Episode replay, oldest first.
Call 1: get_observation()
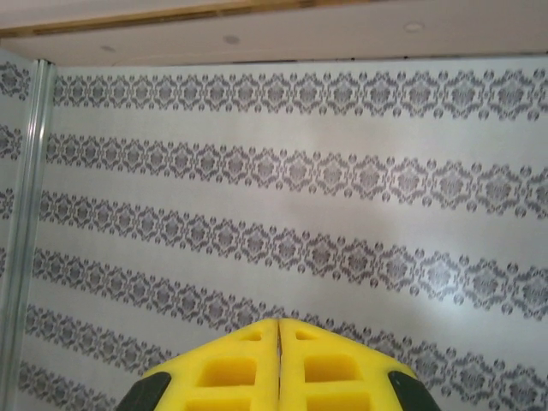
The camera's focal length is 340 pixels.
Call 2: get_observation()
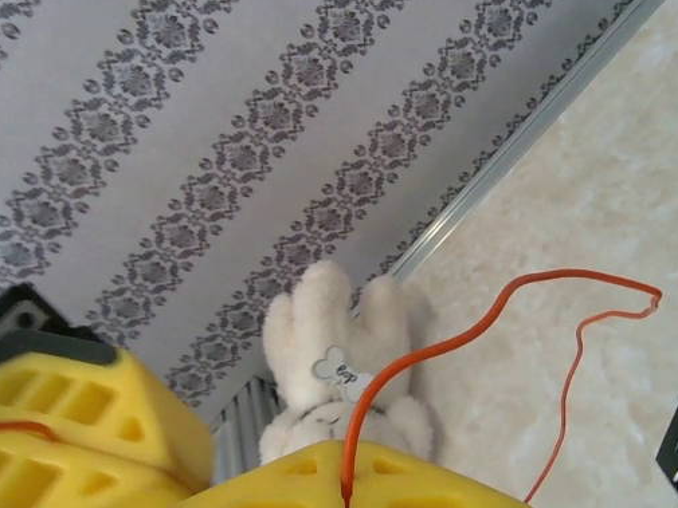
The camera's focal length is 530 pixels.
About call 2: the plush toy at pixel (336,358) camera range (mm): 445
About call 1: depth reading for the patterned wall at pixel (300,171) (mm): 575
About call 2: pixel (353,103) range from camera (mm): 600
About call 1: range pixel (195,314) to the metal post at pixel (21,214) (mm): 484
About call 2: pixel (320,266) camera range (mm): 482
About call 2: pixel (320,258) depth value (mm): 682
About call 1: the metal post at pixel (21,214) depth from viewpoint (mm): 761
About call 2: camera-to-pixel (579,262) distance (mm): 436
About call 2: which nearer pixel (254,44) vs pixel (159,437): pixel (159,437)
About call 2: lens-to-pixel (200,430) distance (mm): 124
